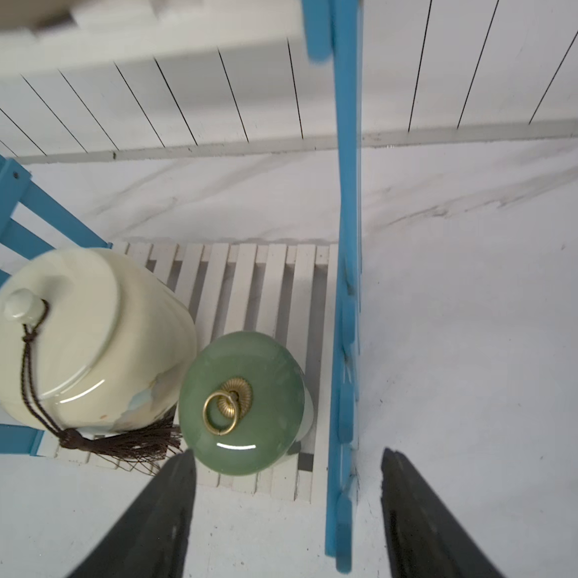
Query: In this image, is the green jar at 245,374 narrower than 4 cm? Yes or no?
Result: no
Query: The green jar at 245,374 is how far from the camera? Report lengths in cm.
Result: roughly 19.8 cm
